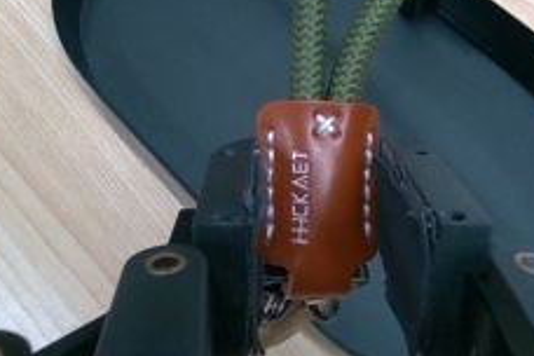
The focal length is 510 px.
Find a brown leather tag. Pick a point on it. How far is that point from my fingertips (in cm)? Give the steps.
Where the fingertips would meet: pixel (315, 181), depth ≈ 11.2 cm
Brown leather tag: pixel (315, 134), depth ≈ 9.6 cm
Forward = object depth − fingertip depth = 9.6 − 11.2 = -1.6 cm
Right of the fingertips ≈ -0.1 cm
Down from the fingertips ≈ -1.0 cm
Distance = √(forward² + right² + down²) = √((-1.6)² + (-0.1)² + (-1.0)²) = 1.9 cm
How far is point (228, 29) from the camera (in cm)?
26.3
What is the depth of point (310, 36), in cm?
10.2
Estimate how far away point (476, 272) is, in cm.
7.5
